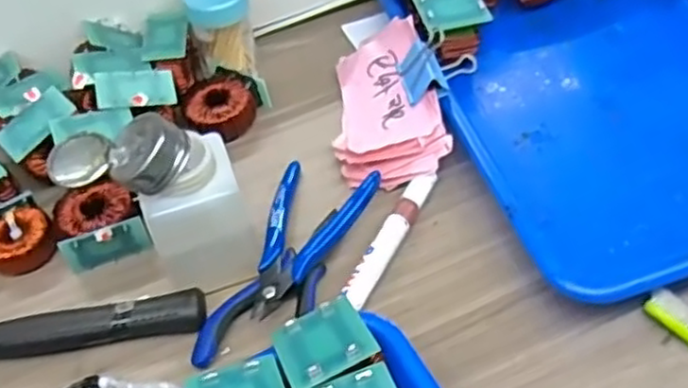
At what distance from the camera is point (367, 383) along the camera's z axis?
33.7 centimetres

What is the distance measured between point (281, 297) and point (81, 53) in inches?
9.11

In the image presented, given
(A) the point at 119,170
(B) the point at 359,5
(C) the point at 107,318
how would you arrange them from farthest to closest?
1. (B) the point at 359,5
2. (C) the point at 107,318
3. (A) the point at 119,170

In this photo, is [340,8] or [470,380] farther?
[340,8]

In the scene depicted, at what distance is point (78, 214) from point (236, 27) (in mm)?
181

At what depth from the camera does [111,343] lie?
0.412m

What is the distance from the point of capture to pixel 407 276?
0.430 m

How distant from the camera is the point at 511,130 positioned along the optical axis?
1.628 ft

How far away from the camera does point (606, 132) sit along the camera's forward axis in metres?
0.494

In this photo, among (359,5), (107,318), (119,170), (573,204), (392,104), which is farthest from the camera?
(359,5)

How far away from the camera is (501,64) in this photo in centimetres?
54.0

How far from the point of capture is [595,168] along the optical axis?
0.474 m

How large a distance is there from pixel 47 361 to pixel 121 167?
13.0cm

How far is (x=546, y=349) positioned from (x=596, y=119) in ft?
0.616

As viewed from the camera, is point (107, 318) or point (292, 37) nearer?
point (107, 318)

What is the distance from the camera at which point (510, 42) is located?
55.8cm

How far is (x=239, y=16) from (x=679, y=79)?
32.2 cm

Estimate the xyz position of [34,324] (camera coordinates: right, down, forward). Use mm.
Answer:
(-174, 73, 406)

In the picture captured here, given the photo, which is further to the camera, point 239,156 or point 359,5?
point 359,5

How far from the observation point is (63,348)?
411 mm

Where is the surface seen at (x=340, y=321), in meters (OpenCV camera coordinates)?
(-0.002, 0.064, 0.360)

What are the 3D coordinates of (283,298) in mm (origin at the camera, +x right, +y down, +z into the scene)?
(-35, 60, 415)

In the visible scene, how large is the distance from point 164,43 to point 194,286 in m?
0.186
